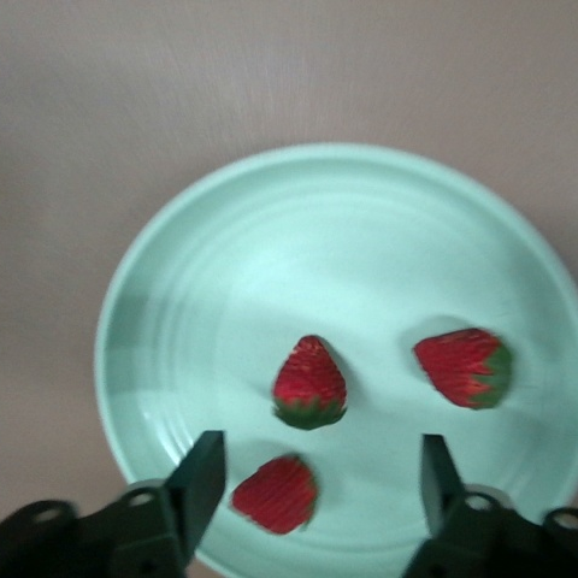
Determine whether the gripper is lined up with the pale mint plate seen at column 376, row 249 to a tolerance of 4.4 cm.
No
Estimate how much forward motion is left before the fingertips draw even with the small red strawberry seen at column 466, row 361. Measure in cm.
Approx. 2.0 cm.
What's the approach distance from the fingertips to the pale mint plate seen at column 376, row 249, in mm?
About 33 mm, forward only.
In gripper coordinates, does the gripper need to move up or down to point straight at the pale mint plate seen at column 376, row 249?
To aim directly at the pale mint plate seen at column 376, row 249, the end effector must shift, in its own frame, up.
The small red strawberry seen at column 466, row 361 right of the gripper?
Yes
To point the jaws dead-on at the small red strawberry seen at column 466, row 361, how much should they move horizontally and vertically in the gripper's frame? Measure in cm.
Move the gripper 5.5 cm to the right and 3.4 cm up.
